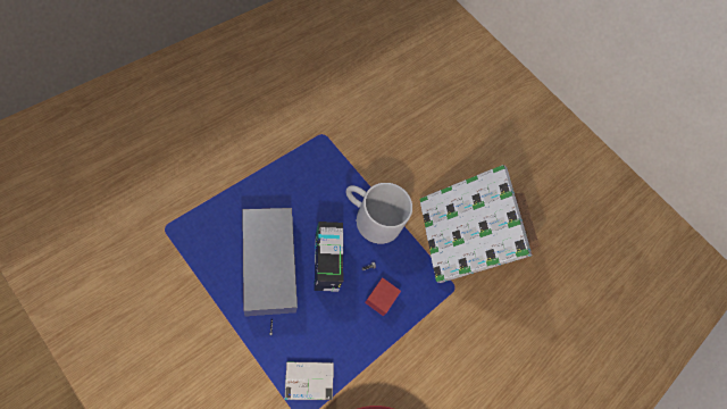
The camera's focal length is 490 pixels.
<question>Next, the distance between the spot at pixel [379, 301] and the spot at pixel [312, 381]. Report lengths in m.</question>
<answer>Around 0.166 metres</answer>
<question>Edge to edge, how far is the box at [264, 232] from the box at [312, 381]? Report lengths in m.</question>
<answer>Around 0.079 metres</answer>
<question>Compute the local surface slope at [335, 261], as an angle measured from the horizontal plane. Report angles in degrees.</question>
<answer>Around 0°</answer>
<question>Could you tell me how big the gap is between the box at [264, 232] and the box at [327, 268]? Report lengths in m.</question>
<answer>Around 0.033 metres</answer>
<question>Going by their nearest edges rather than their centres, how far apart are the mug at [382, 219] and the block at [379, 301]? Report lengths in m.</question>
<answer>Around 0.071 metres</answer>
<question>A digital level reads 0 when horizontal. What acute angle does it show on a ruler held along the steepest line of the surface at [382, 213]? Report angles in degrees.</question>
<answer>Around 0°</answer>
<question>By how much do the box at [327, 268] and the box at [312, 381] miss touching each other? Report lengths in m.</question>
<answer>Around 0.119 metres</answer>
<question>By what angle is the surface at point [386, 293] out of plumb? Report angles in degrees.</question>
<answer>Around 90°</answer>
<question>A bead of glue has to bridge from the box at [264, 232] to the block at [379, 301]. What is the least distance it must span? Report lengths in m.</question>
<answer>Around 0.118 metres</answer>
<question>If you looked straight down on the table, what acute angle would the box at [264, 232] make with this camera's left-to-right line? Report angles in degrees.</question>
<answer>Around 84°</answer>
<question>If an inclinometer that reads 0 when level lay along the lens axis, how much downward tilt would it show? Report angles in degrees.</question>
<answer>Around 63°</answer>
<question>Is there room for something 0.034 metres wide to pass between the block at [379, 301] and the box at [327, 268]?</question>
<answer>Yep</answer>
